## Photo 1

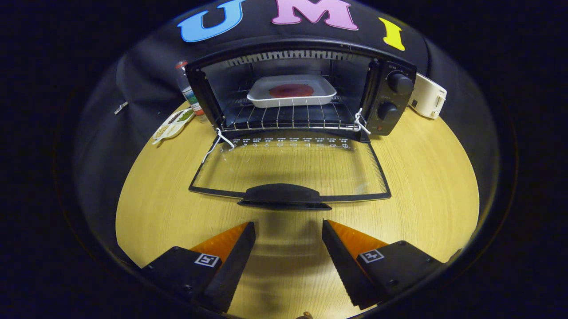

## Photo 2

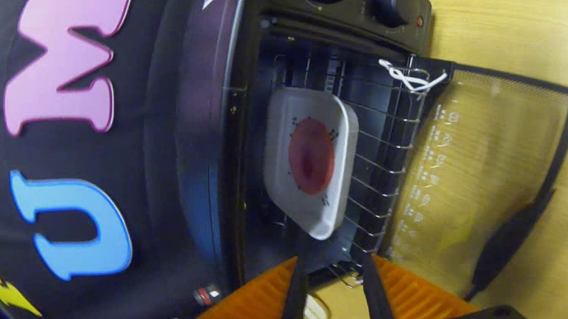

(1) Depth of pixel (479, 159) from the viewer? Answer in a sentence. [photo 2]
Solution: Measured from the camera, pixel (479, 159) is 20.0 centimetres away.
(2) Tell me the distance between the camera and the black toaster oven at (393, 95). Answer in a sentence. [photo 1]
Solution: The black toaster oven at (393, 95) is at a depth of 15.1 centimetres.
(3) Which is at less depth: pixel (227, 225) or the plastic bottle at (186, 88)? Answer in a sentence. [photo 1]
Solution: The nearer to the camera, of pixel (227, 225) and the plastic bottle at (186, 88), is pixel (227, 225).
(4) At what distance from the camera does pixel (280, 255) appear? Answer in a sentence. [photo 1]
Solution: Pixel (280, 255) lies at roughly 15.1 centimetres from the camera.
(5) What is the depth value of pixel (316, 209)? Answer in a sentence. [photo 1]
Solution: Pixel (316, 209) sits 18.1 centimetres from the camera.
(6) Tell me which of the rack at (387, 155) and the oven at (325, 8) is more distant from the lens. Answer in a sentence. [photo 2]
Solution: Seen from the camera, of the rack at (387, 155) and the oven at (325, 8) the further one is the rack.
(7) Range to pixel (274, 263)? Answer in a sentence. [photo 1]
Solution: Pixel (274, 263) is at a depth of 14.4 centimetres.
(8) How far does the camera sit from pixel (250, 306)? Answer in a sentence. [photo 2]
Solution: The camera sees pixel (250, 306) at a depth of 9.4 centimetres.
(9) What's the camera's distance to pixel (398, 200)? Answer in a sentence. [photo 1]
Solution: Pixel (398, 200) has a depth from the camera of 17.7 centimetres.
